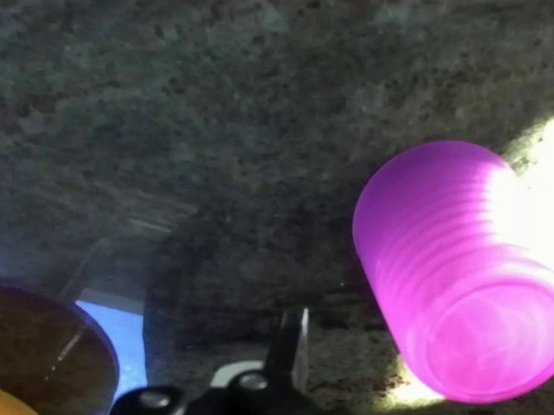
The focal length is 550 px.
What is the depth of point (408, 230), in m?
0.19
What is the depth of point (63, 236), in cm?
23.2
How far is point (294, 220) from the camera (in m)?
0.24
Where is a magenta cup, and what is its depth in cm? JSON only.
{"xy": [444, 247], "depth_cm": 17.1}
